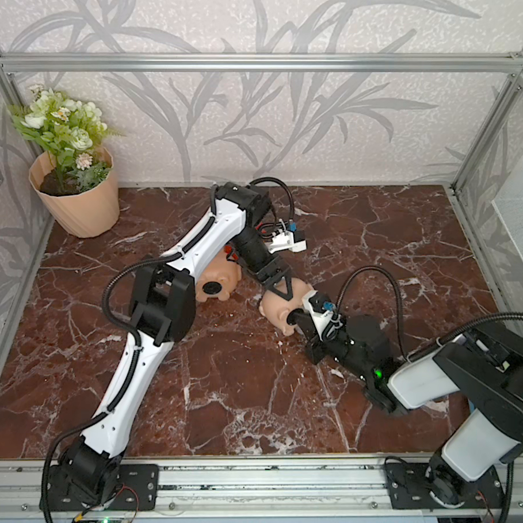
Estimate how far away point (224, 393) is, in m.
0.859
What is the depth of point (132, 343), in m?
0.664
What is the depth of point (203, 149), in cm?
118.0
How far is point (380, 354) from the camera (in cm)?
69.9
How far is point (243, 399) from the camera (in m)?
0.856
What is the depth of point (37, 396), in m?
0.857
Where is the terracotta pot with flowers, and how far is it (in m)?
(76, 181), 1.001 m
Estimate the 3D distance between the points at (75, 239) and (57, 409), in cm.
42.7
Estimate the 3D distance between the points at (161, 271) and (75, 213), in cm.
43.3
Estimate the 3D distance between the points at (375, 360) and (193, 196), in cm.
69.1
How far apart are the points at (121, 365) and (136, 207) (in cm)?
59.3
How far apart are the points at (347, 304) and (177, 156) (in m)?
0.609
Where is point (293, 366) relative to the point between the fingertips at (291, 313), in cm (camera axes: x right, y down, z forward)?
0.2, 11.0, -0.3
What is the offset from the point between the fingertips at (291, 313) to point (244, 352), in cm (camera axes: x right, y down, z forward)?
-10.0, 8.9, 1.9
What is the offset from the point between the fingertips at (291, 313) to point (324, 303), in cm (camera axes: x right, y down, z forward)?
4.4, -4.6, -12.6
